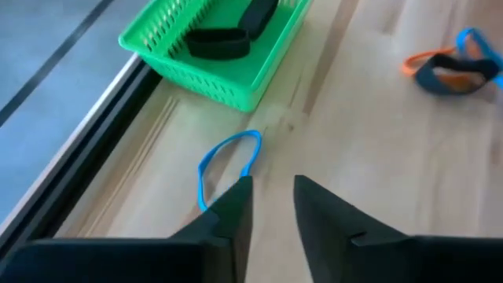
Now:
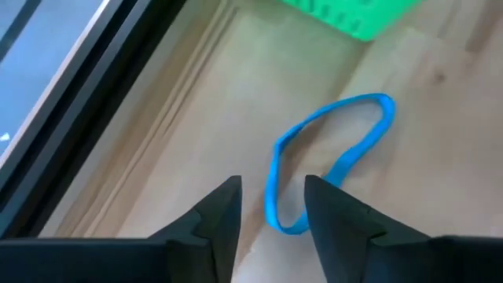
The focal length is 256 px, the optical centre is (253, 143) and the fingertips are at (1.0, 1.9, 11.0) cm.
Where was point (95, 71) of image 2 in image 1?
[92, 140]
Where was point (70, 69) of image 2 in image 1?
[77, 139]
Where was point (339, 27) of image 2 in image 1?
[233, 106]
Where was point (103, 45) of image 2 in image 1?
[98, 125]
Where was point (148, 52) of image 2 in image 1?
[125, 127]
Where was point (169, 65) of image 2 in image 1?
[138, 134]
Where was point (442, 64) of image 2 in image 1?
[291, 120]
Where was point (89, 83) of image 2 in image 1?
[87, 147]
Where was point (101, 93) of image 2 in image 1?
[95, 152]
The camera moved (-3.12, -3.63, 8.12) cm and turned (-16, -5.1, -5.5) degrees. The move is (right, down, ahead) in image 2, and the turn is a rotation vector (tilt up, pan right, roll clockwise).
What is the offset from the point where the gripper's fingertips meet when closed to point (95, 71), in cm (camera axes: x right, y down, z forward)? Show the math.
Match in image 1: (92, 140)
Lens distortion: small
With the camera's turn undone = (92, 140) rotated by (16, 5.1, 5.5) degrees = (120, 54)
Shift in x = 120 - 95 = 25 px
Pixels from centre = 120 - 253 = -133 px
Depth = (focal length * move right - pixels from centre * move ahead) / shift = (256 * (-3.12) - (-133) * 8.12) / 25 = (-798.72 - (-1079.96)) / 25 = 281.24 / 25 = 11.2 cm
Right of the camera = (x - centre x) * depth / focal length = (95 - 253) * 11.2 / 256 = -6.9 cm
Down from the camera = (y - centre y) * depth / focal length = (71 - 143) * 11.2 / 256 = -3.1 cm
From the fingertips = (right, down, depth) - fingertips = (-6.9, -3.1, 11.2) - (1.0, 1.9, 11.0) = (-7.9, -5.0, 0.2) cm
Between the fingers? no
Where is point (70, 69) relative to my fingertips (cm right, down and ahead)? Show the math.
Match in image 1: (77, 139)
Lens distortion: small
With the camera's turn undone = (77, 139) rotated by (16, 5.1, 5.5) degrees = (105, 51)
Shift in x = 105 - 70 = 35 px
Pixels from centre = 105 - 253 = -148 px
Depth = (focal length * move right - pixels from centre * move ahead) / shift = (256 * (-3.12) - (-148) * 8.12) / 35 = (-798.72 - (-1201.76)) / 35 = 403.04 / 35 = 11.5 cm
Right of the camera = (x - centre x) * depth / focal length = (70 - 253) * 11.5 / 256 = -8.2 cm
Down from the camera = (y - centre y) * depth / focal length = (69 - 143) * 11.5 / 256 = -3.3 cm
From the fingertips = (right, down, depth) - fingertips = (-8.2, -3.3, 11.5) - (1.0, 1.9, 11.0) = (-9.2, -5.2, 0.5) cm
Between the fingers? no
